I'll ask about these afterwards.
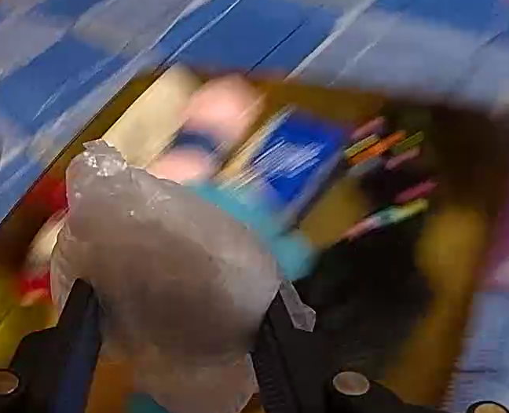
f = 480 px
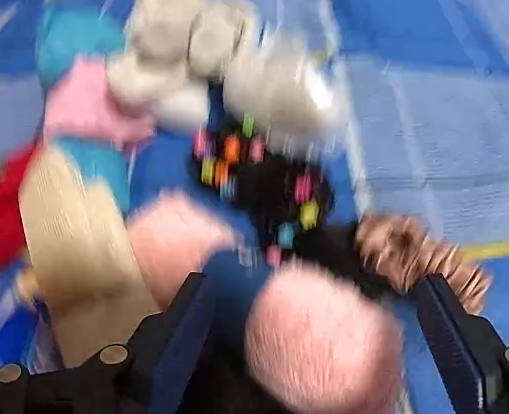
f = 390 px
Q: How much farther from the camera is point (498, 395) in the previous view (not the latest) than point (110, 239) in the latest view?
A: 0.076 m
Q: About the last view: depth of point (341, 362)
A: roughly 0.113 m
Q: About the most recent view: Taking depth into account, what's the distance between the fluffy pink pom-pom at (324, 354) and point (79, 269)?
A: roughly 0.090 m
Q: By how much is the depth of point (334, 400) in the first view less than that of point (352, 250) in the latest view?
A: 0.086 m
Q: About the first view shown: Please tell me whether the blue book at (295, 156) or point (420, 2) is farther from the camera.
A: point (420, 2)
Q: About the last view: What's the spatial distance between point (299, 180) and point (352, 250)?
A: roughly 0.040 m
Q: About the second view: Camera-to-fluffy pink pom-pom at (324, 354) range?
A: roughly 0.114 m
